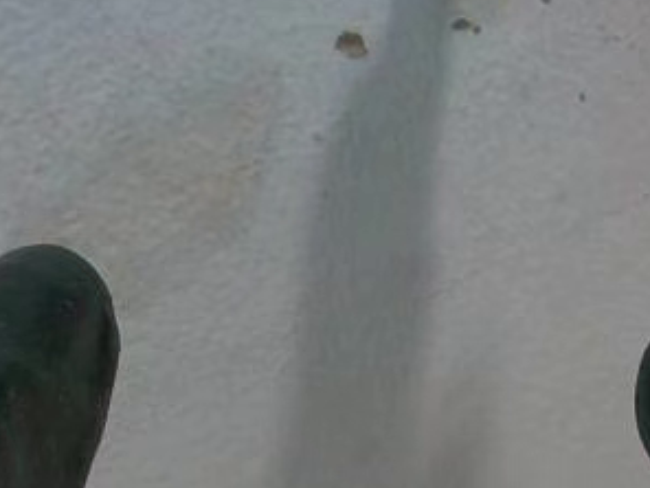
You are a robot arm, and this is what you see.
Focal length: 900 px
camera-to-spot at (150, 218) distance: 22.6 centimetres
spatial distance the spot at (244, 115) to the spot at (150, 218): 3.5 centimetres
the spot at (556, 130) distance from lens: 27.5 centimetres
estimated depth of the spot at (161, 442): 24.7 centimetres
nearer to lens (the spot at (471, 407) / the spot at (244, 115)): the spot at (244, 115)
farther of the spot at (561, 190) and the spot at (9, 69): the spot at (561, 190)
